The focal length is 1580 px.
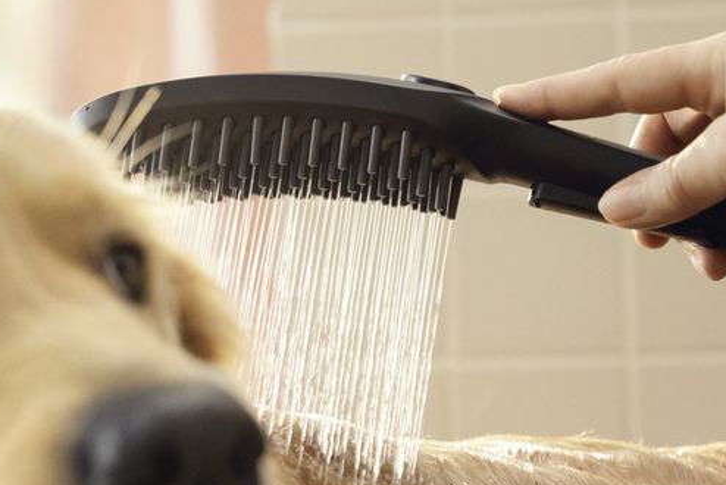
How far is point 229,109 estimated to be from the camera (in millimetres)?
916

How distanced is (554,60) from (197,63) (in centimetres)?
46

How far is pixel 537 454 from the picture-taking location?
978mm

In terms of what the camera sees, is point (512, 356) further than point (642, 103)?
Yes

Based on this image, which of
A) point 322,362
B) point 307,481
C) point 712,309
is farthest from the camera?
point 712,309

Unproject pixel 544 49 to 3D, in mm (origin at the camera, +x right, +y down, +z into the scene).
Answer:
(221, -235, 1937)

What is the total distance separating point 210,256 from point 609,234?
3.26 ft

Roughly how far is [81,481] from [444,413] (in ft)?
4.28

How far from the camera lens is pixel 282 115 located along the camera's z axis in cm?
92

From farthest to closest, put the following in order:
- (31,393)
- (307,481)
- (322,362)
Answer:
(322,362) → (307,481) → (31,393)

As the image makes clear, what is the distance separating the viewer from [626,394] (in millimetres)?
1894

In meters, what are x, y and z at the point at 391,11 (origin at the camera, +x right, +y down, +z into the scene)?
(0.03, -0.29, 1.95)

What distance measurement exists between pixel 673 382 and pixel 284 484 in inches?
45.3

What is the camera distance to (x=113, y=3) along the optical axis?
6.84 feet

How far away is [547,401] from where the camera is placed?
1897mm

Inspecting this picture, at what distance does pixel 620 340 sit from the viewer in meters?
1.90

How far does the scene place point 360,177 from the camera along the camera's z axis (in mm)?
939

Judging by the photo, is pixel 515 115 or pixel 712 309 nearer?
pixel 515 115

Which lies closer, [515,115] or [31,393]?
[31,393]

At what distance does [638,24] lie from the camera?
1.93 m

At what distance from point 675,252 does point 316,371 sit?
0.99 m

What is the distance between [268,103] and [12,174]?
19 centimetres

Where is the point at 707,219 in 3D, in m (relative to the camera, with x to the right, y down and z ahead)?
(0.21, -0.01, 0.95)
